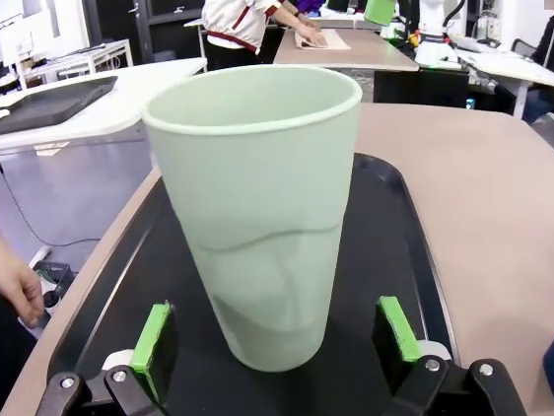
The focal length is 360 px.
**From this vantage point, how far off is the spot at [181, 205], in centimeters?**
12.9

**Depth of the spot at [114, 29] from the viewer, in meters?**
3.910

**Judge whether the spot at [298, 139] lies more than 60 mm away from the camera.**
yes

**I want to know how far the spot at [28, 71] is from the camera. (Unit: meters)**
2.940

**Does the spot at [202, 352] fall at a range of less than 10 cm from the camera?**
no

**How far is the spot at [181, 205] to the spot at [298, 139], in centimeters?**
5.1

